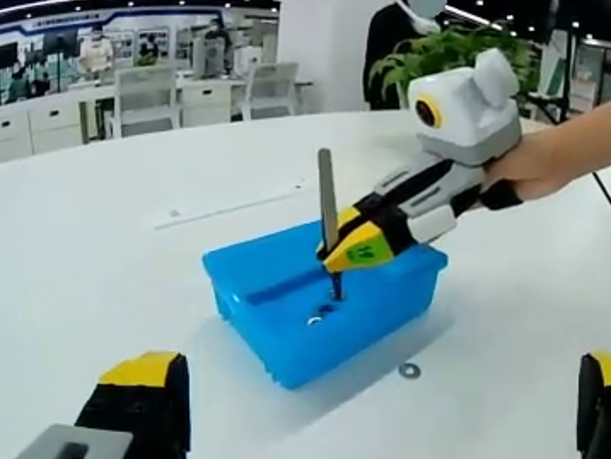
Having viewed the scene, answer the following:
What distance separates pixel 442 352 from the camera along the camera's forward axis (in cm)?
24.9

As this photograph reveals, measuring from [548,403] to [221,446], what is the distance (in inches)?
8.46

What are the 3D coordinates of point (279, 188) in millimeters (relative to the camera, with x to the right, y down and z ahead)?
(-42, -63, 558)

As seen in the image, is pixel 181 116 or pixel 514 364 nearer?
pixel 514 364

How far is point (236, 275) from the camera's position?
30.0 centimetres

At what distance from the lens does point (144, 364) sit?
98 mm

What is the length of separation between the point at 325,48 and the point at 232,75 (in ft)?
2.885

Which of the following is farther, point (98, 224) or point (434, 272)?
point (98, 224)

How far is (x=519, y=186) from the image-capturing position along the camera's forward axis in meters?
0.248

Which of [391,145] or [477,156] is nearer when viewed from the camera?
[477,156]

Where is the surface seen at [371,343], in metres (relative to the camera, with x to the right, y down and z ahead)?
(0.047, 0.087, 0.261)

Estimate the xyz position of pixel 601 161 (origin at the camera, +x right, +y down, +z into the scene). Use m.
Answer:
(0.226, -0.050, 0.205)

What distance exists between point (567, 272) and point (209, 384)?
14.93 inches

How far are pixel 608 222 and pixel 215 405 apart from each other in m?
0.612

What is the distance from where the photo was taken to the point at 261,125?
1.034 meters

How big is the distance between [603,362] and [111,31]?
6.563 metres

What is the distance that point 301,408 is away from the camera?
8.32 inches

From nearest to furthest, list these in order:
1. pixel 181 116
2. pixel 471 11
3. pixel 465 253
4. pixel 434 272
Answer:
pixel 434 272 < pixel 465 253 < pixel 181 116 < pixel 471 11

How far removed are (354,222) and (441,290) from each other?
119 millimetres

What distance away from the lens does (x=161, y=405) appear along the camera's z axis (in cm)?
8.1

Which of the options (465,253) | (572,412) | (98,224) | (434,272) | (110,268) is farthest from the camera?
(98,224)

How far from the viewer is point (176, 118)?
2.304 meters

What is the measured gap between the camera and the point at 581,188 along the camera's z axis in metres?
0.594
